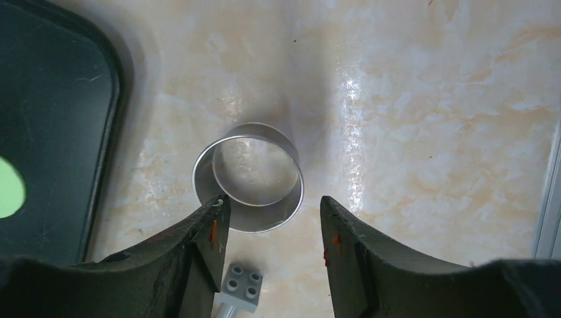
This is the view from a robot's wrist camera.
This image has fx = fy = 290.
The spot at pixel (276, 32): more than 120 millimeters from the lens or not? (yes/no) Yes
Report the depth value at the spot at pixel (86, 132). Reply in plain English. The depth is 216 millimeters.
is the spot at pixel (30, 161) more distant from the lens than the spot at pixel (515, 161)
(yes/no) Yes
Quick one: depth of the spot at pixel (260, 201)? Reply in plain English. It's roughly 224 millimeters from the lens.
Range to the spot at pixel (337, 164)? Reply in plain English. 208 millimeters.
